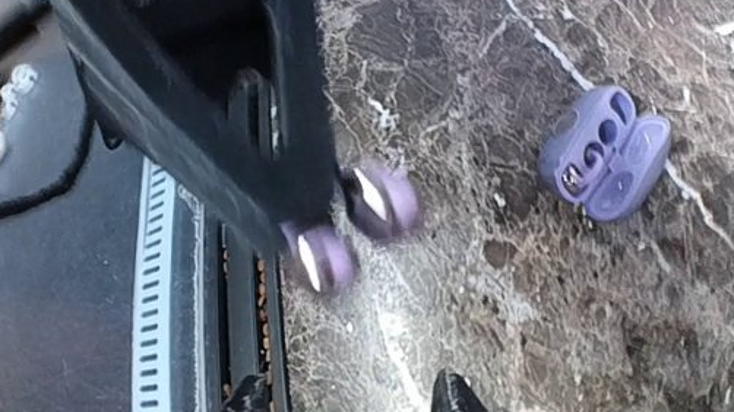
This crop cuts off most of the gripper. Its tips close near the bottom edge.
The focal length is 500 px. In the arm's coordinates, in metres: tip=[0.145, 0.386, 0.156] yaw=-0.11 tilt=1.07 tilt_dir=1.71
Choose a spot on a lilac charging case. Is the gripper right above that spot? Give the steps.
Lilac charging case: pixel (604, 154)
Going straight down, the gripper lands at: (482, 410)
Gap right in the picture ~ 0.078 m
Gap up in the picture ~ 0.108 m
Picture right, in the arm's axes = (cos(yaw), sin(yaw)) = (cos(-0.11), sin(-0.11)) = (0.994, -0.110)
Picture up, in the arm's axes = (-sin(yaw), cos(yaw)) = (0.110, 0.994)
Move = gap right * picture right + gap up * picture up = 0.078 * (0.994, -0.110) + 0.108 * (0.110, 0.994) = (0.089, 0.099) m
Goal = tip + move = (0.145, 0.386) + (0.089, 0.099) = (0.234, 0.485) m
Length of the move = sqrt(0.089**2 + 0.099**2) = 0.133 m
Lined up (within 0.02 m)? 0.133 >= 0.02, so no
